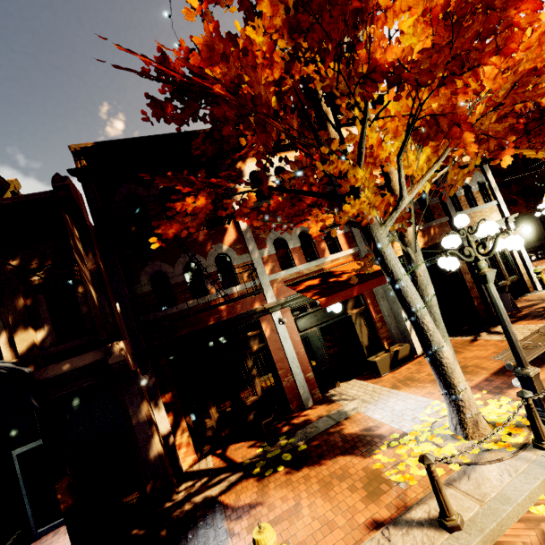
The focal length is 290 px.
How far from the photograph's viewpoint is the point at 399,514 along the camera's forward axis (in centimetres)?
397

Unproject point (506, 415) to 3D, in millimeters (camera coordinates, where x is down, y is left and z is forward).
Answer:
(2598, -4232, 5110)

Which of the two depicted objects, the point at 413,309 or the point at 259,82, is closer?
the point at 259,82

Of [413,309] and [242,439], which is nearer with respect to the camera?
[413,309]

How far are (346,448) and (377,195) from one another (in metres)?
5.12

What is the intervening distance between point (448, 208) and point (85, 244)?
12.6m

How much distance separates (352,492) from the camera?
4.70m

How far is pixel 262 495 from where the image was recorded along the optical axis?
546 cm

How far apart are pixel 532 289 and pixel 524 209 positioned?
18.9 metres

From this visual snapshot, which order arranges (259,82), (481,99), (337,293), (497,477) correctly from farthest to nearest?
(337,293) → (481,99) → (497,477) → (259,82)

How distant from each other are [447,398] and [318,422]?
3520mm

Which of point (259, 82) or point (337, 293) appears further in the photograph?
point (337, 293)

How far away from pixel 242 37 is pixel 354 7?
1726 mm

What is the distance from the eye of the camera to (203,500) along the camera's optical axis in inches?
233

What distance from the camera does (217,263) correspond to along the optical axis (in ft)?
30.1

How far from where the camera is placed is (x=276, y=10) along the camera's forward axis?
11.6 ft

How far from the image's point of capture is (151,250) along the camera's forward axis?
8.51 metres

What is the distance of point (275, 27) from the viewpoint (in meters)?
3.66

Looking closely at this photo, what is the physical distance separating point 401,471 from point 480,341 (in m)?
6.22

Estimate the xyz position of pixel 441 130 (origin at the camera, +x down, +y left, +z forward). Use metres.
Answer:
(-1.80, -2.14, 3.63)

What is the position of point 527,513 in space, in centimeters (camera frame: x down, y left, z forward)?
(298, -316, 348)

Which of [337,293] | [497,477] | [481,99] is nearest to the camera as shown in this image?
[497,477]

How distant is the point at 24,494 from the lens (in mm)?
6899
